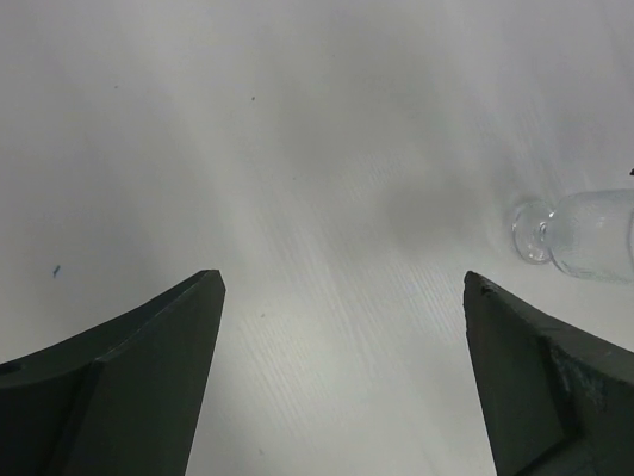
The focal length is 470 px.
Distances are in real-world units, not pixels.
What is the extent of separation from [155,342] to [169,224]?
24.9 centimetres

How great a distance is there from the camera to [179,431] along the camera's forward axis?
0.116 m

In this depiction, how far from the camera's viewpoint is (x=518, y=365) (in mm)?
100

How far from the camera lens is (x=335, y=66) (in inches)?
14.31

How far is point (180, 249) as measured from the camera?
340 millimetres

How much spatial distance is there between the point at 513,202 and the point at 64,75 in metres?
0.363

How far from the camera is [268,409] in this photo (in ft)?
1.166

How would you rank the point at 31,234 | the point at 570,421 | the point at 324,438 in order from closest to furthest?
the point at 570,421
the point at 31,234
the point at 324,438

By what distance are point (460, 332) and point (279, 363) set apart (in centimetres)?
15.4

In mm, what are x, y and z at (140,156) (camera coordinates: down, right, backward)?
(-58, -125, -333)

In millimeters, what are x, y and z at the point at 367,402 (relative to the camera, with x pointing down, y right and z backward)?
(131, 41, -373)

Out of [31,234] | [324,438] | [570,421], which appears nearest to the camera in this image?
[570,421]

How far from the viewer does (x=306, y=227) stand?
36.0 cm

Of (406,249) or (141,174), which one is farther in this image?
(406,249)

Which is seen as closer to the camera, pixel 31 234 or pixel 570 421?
pixel 570 421

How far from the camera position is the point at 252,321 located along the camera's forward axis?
1.154 ft

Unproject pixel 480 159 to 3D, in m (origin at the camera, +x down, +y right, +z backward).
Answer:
(-0.068, 0.141, -0.392)

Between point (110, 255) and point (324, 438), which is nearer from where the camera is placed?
point (110, 255)

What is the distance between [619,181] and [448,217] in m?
0.184

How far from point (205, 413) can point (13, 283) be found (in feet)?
0.519

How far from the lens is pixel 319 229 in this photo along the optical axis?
1.188 ft

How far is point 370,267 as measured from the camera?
372 mm

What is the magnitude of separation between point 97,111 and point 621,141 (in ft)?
1.490
